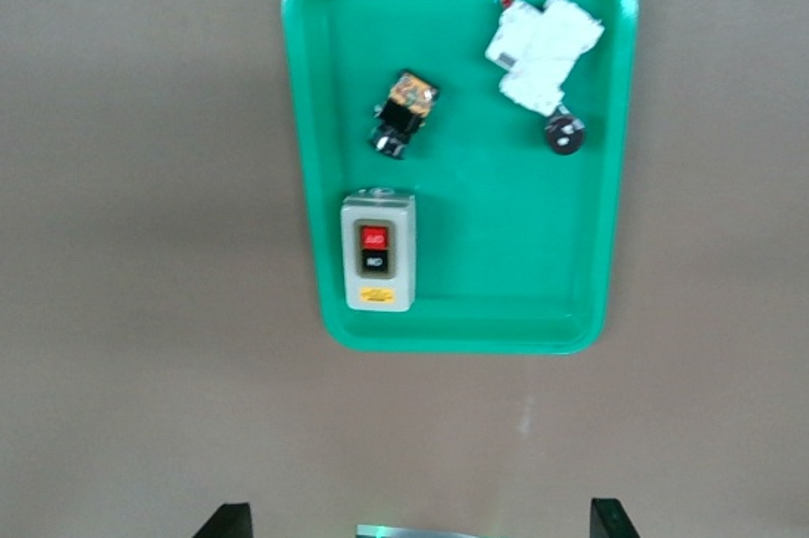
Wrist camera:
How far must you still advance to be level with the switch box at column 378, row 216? about 310 mm
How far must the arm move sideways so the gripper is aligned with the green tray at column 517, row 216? right 60 mm
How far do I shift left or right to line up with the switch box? left 57 mm
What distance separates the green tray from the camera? about 512 mm
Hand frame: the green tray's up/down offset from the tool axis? up 102 mm
